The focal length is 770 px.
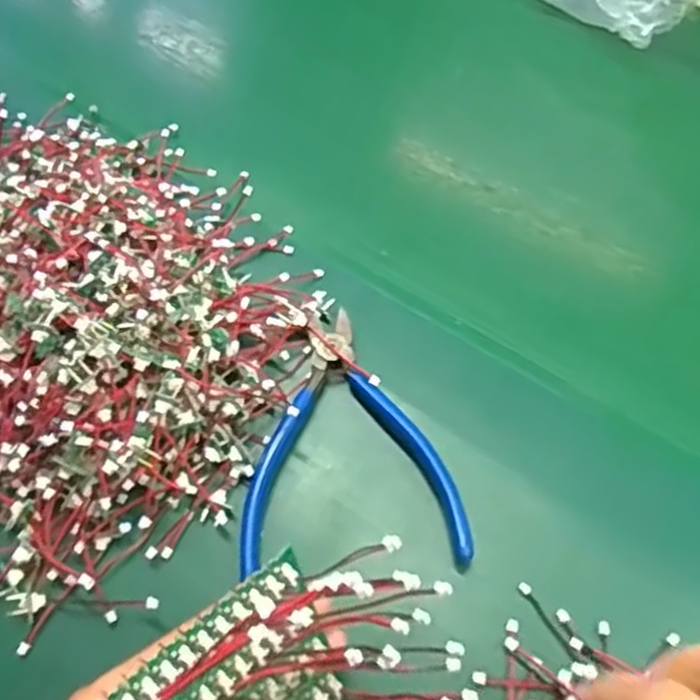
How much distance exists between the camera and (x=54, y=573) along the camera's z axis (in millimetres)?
346

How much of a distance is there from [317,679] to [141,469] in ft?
0.417

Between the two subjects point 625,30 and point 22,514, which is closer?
point 22,514

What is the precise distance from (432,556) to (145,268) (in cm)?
20.0

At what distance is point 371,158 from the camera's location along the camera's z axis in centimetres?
156.0

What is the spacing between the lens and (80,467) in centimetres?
34.7

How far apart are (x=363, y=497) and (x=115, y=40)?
1.204 m

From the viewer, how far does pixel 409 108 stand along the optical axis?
1.489 m

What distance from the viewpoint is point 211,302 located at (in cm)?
38.8

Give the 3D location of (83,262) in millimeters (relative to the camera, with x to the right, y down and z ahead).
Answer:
(-135, -45, 383)

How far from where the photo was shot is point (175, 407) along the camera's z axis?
358 millimetres

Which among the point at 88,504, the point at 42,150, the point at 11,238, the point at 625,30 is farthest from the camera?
the point at 625,30

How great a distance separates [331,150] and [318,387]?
1243mm

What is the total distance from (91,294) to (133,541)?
0.121 metres

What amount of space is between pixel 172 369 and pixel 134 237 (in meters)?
0.084

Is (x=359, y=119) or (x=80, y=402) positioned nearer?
(x=80, y=402)

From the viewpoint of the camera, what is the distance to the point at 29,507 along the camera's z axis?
0.357 meters

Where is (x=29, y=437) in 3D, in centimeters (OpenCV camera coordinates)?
(-15.1, 4.1, 35.7)

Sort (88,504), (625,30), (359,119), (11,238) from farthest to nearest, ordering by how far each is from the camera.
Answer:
1. (359,119)
2. (625,30)
3. (11,238)
4. (88,504)

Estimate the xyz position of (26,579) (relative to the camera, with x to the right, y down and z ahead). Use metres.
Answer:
(-0.147, 0.104, 0.346)

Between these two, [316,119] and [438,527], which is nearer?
[438,527]

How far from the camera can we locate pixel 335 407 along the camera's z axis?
1.295ft

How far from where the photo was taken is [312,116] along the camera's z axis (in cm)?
156.6
